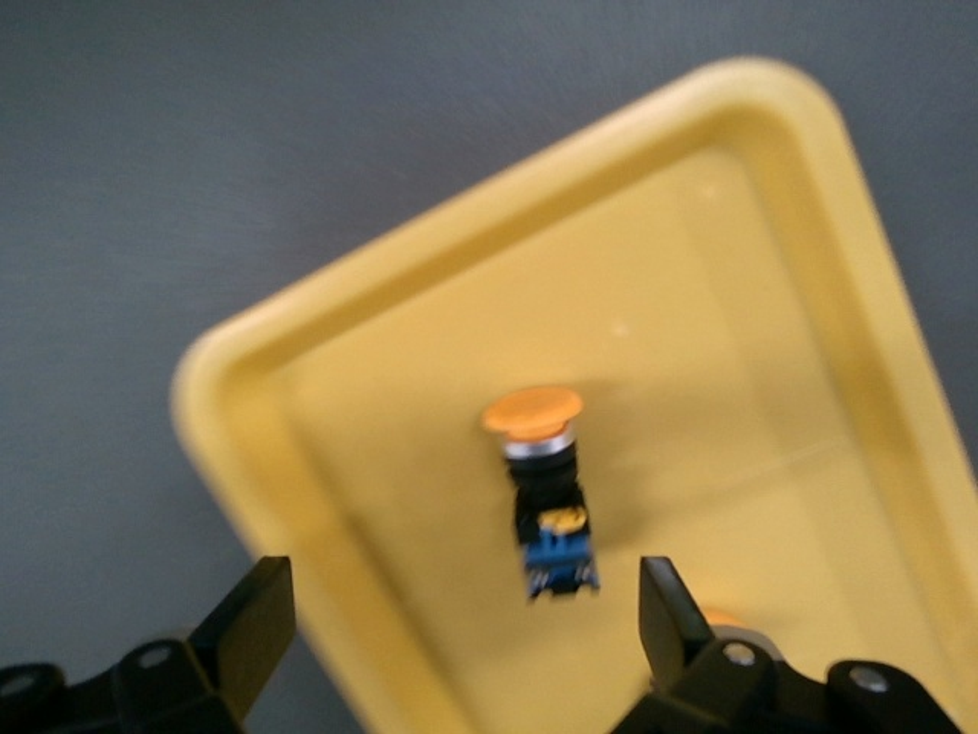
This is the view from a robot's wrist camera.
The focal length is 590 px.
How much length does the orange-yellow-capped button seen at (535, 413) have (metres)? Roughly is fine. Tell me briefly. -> Around 0.04 m, longest side.
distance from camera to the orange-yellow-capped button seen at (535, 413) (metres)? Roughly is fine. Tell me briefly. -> Somewhere near 0.22 m.
